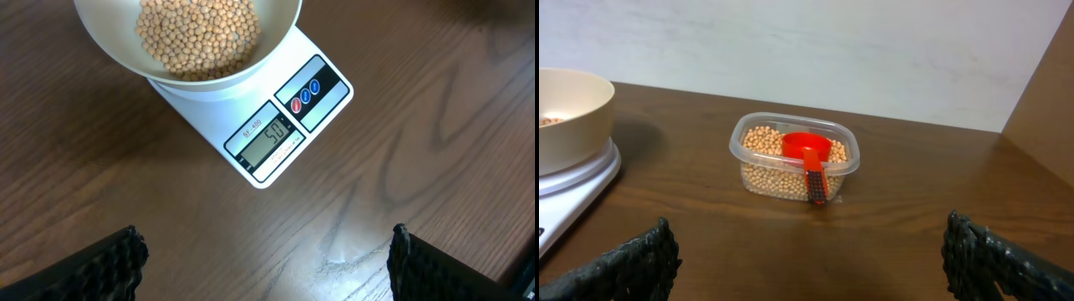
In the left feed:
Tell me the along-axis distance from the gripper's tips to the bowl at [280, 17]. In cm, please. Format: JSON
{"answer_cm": 19.1}

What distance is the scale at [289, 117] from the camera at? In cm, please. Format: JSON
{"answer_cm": 28.0}

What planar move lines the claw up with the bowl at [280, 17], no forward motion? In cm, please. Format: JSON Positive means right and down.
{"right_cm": 1.0, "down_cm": -7.3}

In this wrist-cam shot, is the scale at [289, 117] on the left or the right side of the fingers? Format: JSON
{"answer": "right"}

